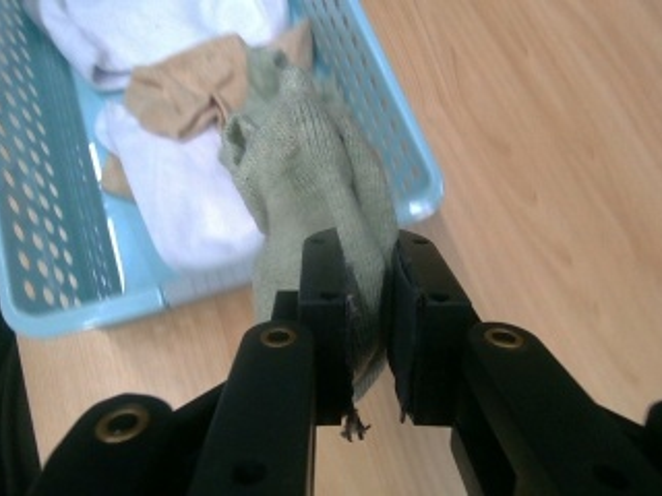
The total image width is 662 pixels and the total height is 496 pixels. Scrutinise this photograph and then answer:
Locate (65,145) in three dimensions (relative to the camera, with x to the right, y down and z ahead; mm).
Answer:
(-179, -69, 297)

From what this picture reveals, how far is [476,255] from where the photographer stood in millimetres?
307

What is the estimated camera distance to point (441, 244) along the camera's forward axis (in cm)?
30.7

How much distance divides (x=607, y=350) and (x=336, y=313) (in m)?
0.29

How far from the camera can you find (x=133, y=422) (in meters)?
0.06

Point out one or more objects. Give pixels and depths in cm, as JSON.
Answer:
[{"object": "light blue plastic basket", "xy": [15, 280], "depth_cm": 19.5}, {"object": "tan sock", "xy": [183, 87], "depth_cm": 29.9}]

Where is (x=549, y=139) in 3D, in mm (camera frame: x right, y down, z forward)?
(165, -82, 343)

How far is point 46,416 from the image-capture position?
24.8 centimetres

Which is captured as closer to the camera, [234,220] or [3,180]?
[3,180]

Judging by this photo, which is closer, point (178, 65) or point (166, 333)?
point (166, 333)

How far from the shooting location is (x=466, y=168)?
0.33 meters

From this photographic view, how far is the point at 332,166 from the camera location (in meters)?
0.10

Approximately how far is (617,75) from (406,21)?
179 mm

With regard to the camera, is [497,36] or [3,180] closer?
[3,180]

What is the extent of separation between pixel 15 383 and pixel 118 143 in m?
0.16

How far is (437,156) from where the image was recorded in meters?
0.33

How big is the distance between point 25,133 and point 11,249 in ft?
0.30

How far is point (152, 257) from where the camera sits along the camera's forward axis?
281mm
